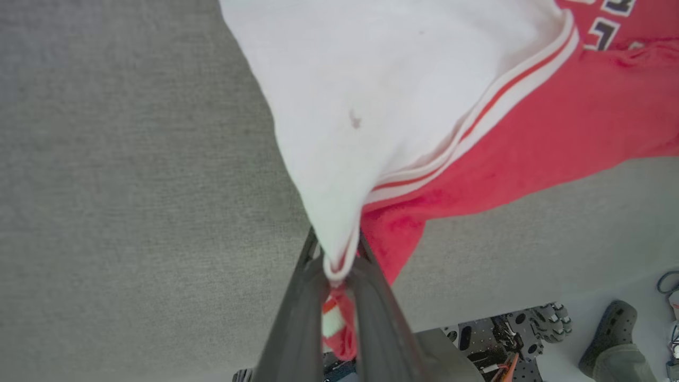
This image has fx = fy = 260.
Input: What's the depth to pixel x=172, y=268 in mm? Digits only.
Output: 138
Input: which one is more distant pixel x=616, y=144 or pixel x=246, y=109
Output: pixel x=616, y=144
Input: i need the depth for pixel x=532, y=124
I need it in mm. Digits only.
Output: 143
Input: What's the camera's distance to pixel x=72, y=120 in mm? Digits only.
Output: 110
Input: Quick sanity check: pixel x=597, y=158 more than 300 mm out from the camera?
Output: no
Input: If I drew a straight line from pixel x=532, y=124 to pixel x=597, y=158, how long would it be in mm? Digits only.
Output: 64
